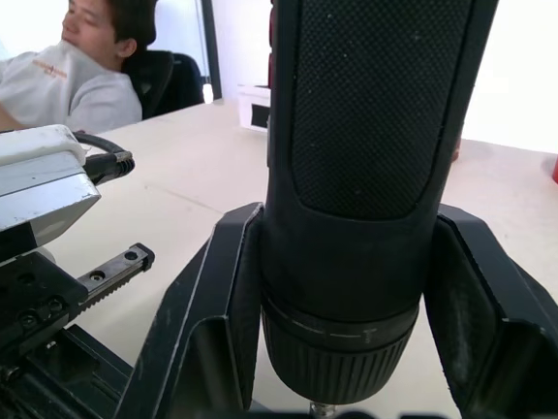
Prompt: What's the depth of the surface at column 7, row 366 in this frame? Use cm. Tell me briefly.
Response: About 12.6 cm from the camera.

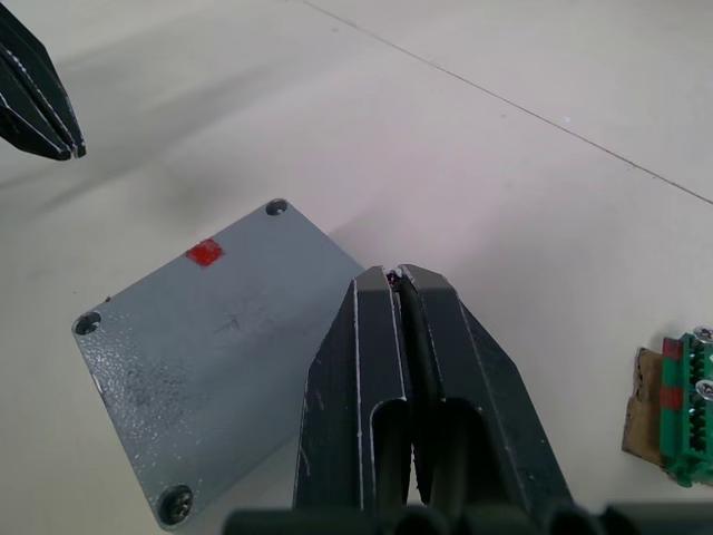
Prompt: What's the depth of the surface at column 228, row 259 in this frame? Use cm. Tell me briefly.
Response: About 13.3 cm from the camera.

